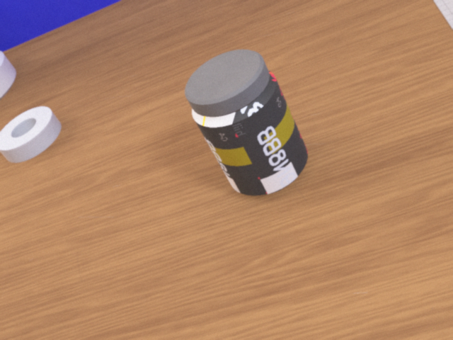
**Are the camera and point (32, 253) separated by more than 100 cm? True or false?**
false

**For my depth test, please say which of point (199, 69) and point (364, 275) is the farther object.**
point (199, 69)

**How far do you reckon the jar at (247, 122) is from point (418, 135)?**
approximately 12.9 cm

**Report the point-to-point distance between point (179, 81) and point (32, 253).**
approximately 23.5 cm

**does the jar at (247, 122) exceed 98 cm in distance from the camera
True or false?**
false

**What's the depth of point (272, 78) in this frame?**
approximately 44.4 cm

